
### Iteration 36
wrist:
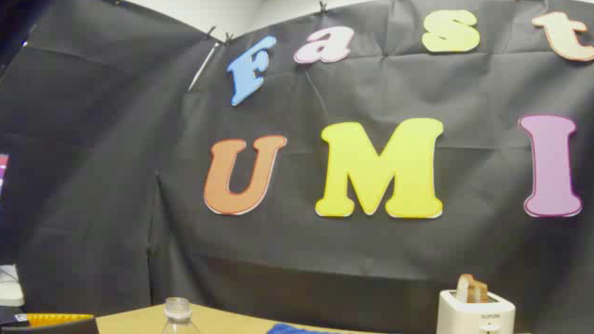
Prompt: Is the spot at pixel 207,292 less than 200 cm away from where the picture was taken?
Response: Yes.

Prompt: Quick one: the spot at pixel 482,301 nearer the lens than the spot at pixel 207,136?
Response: Yes.


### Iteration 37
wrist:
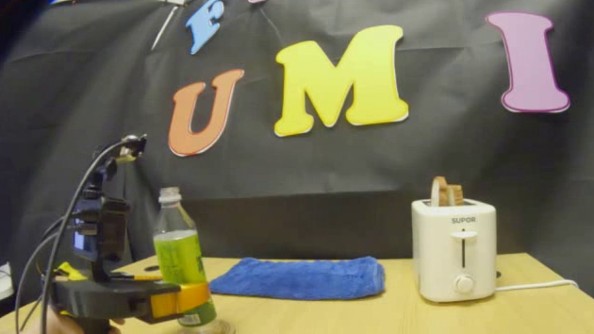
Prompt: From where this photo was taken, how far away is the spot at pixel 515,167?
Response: 51.3 cm.

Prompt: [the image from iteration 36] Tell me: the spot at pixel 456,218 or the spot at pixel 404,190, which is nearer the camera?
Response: The spot at pixel 456,218.

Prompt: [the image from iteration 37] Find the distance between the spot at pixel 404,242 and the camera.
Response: 61.9 cm.

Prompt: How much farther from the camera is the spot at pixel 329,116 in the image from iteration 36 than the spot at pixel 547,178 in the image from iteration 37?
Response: 49.8 cm.

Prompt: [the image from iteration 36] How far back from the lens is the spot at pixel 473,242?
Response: 60.8 cm.

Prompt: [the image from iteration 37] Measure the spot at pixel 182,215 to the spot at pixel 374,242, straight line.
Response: 45.6 cm.

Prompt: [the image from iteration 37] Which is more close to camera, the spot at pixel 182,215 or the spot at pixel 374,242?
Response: The spot at pixel 182,215.

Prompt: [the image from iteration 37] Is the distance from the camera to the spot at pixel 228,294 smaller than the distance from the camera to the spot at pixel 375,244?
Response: Yes.

